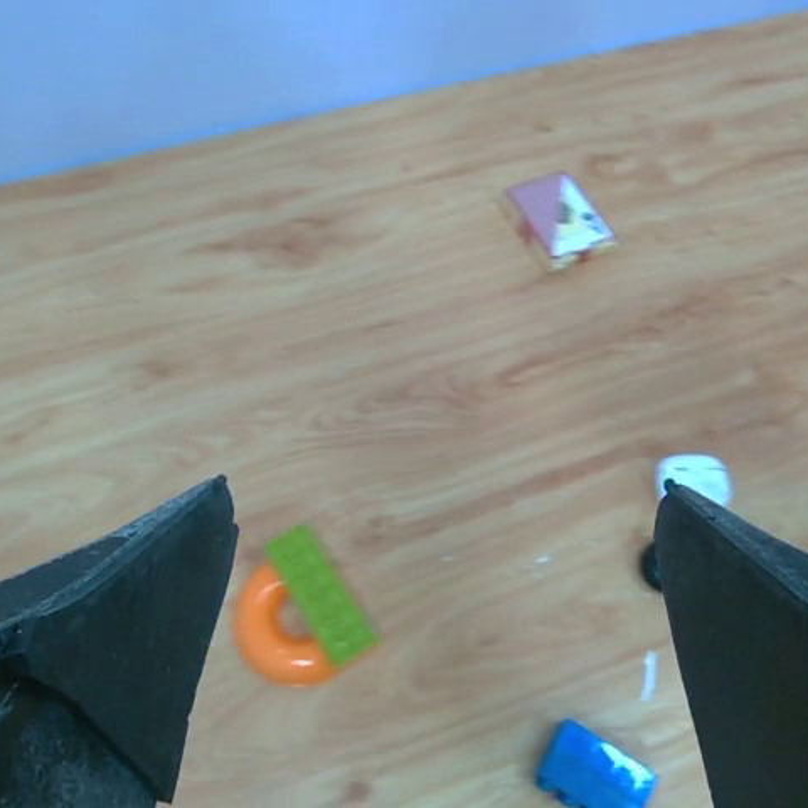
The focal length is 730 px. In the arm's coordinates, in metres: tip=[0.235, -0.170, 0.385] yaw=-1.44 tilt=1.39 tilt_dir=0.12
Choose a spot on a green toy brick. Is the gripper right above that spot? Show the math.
Green toy brick: at (322, 598)
Where the gripper would land: (411, 707)
Offset right in the picture ~ -0.061 m
Offset up in the picture ~ 0.065 m
Picture right, in the arm's axes = (cos(yaw), sin(yaw)) = (cos(-1.44), sin(-1.44)) = (0.130, -0.991)
Picture up, in the arm's axes = (-sin(yaw), cos(yaw)) = (0.991, 0.130)
Move = offset right * picture right + offset up * picture up = -0.061 * (0.130, -0.991) + 0.065 * (0.991, 0.130) = (0.056, 0.069) m
New position = tip + move = (0.235, -0.170) + (0.056, 0.069) = (0.291, -0.101) m
Distance to move = sqrt(0.056**2 + 0.069**2) = 0.089 m
Lined up (within 0.02 m)? 0.089 >= 0.02, so no
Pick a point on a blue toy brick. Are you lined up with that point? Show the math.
Blue toy brick: at (590, 775)
Where the gripper would land: (411, 707)
Offset right in the picture ~ 0.110 m
Offset up in the picture ~ -0.041 m
Picture right, in the arm's axes = (cos(yaw), sin(yaw)) = (cos(-1.44), sin(-1.44)) = (0.130, -0.991)
Picture up, in the arm's axes = (-sin(yaw), cos(yaw)) = (0.991, 0.130)
Move = offset right * picture right + offset up * picture up = 0.110 * (0.130, -0.991) + (-0.041) * (0.991, 0.130) = (-0.026, -0.114) m
New position = tip + move = (0.235, -0.170) + (-0.026, -0.114) = (0.209, -0.284) m
Distance to move = sqrt((-0.026)**2 + (-0.114)**2) = 0.117 m
Lined up (within 0.02 m)? 0.117 >= 0.02, so no
